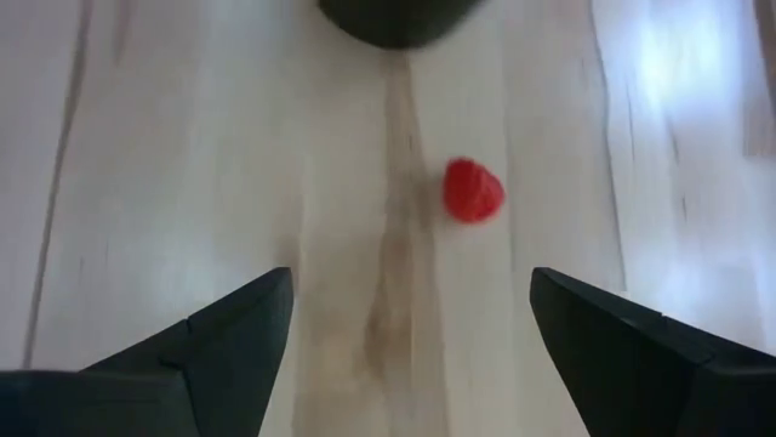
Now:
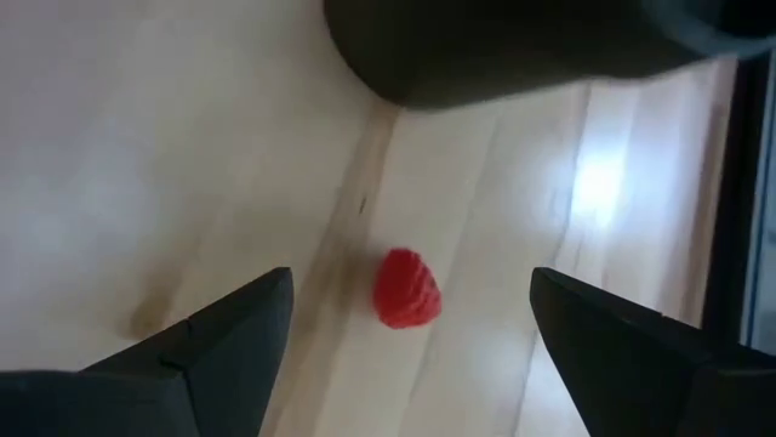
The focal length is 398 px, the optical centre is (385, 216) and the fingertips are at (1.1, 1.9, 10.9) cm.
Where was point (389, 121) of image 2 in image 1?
[403, 66]
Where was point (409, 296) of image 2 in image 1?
[474, 193]
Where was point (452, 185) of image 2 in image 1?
[480, 93]
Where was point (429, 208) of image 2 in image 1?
[467, 120]
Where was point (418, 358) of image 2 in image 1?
[507, 239]
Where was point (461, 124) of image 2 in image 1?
[467, 40]
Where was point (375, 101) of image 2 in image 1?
[381, 54]
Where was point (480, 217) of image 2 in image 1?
[518, 108]
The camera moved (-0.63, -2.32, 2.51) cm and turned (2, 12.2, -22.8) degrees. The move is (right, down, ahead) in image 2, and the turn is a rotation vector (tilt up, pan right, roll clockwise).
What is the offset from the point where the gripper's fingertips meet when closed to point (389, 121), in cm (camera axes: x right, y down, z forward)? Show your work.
Match in image 1: (403, 66)
Lens distortion: small
Corrected for the turn = (403, 66) rotated by (-2, -12.2, 22.8) degrees = (374, 84)
Shift in y = 84 − 121 = -37 px
Pixels from centre = 84 − 216 = -132 px
Depth = (focal length × move down − pixels from centre × move ahead) / shift = (398 × (-2.32) − (-132) × 2.51) / (-37) = (-923.36 − (-331.32)) / (-37) = -592.04 / (-37) = 16.0 cm
Right of the camera = (x − centre x) × depth / focal length = (389 − 385) × 16.0 / 398 = 0.2 cm
Down from the camera = (y − centre y) × depth / focal length = (121 − 216) × 16.0 / 398 = -3.8 cm
From the fingertips = (right, down, depth) − fingertips = (0.2, -3.8, 16.0) − (1.1, 1.9, 10.9) = (-0.9, -5.7, 5.1) cm
Between the fingers? no
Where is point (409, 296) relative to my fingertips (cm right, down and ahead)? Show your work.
Match in image 1: (474, 193)
Lens distortion: small
Corrected for the turn = (474, 193) rotated by (-2, -12.2, 22.8) degrees = (389, 226)
Shift in y = 226 − 296 = -70 px
Pixels from centre = 226 − 216 = 10 px
Depth = (focal length × move down − pixels from centre × move ahead) / shift = (398 × (-2.32) − 10 × 2.51) / (-70) = (-923.36 − 25.1) / (-70) = -948.46 / (-70) = 13.5 cm
Right of the camera = (x − centre x) × depth / focal length = (409 − 385) × 13.5 / 398 = 0.8 cm
Down from the camera = (y − centre y) × depth / focal length = (296 − 216) × 13.5 / 398 = 2.7 cm
From the fingertips = (right, down, depth) − fingertips = (0.8, 2.7, 13.5) − (1.1, 1.9, 10.9) = (-0.3, 0.8, 2.6) cm
Between the fingers? no
